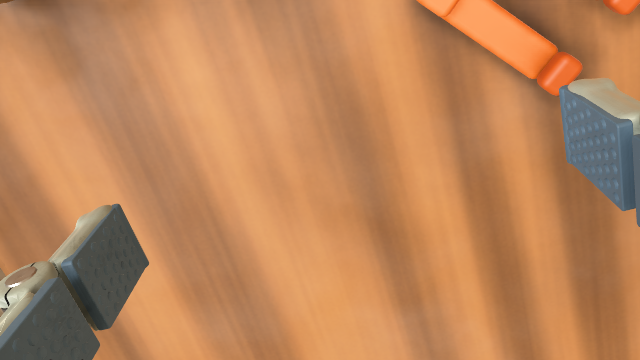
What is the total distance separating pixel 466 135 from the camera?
23.4cm

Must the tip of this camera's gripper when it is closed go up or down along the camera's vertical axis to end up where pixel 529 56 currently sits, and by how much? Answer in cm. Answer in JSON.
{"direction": "up", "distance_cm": 4.8}

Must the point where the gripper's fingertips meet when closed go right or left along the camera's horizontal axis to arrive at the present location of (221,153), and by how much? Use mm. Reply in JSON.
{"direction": "left", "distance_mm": 49}

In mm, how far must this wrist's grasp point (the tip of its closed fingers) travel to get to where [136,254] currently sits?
70

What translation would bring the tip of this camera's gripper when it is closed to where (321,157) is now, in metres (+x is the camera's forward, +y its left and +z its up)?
(0.070, 0.005, 0.011)

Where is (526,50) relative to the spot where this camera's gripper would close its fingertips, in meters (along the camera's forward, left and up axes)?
(0.036, -0.073, 0.050)

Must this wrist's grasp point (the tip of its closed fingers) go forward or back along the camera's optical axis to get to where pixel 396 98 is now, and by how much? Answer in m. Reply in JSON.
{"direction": "forward", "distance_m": 0.058}

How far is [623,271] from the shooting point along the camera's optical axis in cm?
26.2

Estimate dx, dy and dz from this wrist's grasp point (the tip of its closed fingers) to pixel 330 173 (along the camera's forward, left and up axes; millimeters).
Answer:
(73, 0, 3)

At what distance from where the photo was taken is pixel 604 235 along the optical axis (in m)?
0.253

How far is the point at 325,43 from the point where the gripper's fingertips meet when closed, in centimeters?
7.4

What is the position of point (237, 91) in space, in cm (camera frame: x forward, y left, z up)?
(22.8, 3.5, 3.7)

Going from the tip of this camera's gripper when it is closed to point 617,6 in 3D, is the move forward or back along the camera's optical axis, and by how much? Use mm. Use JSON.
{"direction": "forward", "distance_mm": 19}

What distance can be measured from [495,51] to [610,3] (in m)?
0.041

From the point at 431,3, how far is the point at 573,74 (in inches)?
2.31

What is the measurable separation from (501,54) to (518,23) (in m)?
0.012

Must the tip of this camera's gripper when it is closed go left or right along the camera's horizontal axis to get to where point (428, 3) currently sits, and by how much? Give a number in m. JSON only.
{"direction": "right", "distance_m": 0.034}

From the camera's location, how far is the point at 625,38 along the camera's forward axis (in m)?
0.215

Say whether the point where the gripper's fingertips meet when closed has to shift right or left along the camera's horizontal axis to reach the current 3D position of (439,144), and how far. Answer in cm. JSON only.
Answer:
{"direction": "right", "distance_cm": 4.7}

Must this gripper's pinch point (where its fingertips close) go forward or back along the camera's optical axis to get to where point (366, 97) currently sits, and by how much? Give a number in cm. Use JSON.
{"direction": "forward", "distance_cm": 5.8}
